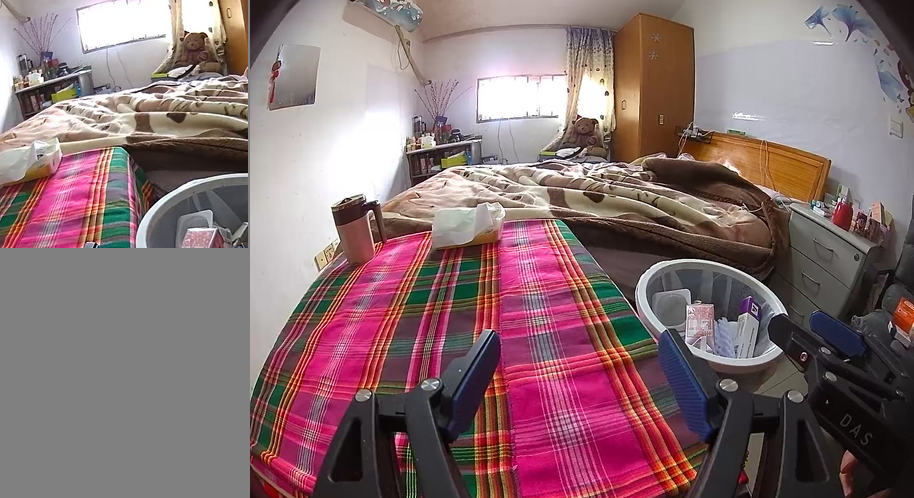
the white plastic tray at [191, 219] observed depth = 0.33 meters
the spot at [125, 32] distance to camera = 2.81 meters
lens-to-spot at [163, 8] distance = 2.69 meters
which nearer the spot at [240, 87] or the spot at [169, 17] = the spot at [240, 87]
